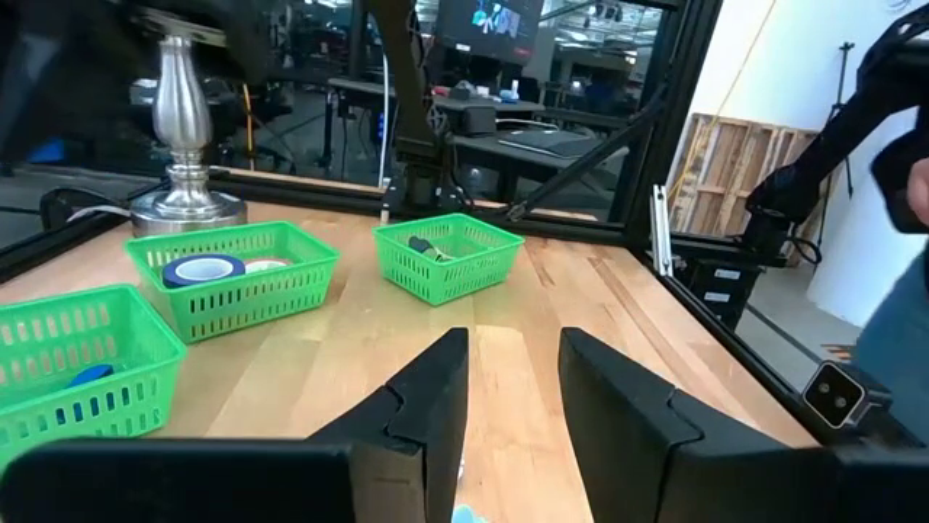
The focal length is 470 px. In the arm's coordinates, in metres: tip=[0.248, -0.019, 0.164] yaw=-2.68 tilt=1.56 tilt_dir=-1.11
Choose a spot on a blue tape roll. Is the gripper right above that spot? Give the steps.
Blue tape roll: pixel (198, 269)
Where the gripper would land: below the image
Gap right in the image ≈ -0.228 m
Gap up in the image ≈ 0.283 m
Image right, in the arm's axes = (cos(yaw), sin(yaw)) = (cos(-2.68), sin(-2.68)) = (-0.895, -0.445)
Image up, in the arm's axes = (-sin(yaw), cos(yaw)) = (0.445, -0.895)
Move = gap right × image right + gap up × image up = -0.228 × (-0.895, -0.445) + 0.283 × (0.445, -0.895) = (0.330, -0.152) m
New position = tip + move = (0.248, -0.019) + (0.330, -0.152) = (0.578, -0.171) m
Length of the move = √(0.330² + (-0.152)²) = 0.363 m
Lined up (within 0.02 m)? 0.363 ≥ 0.02, so no
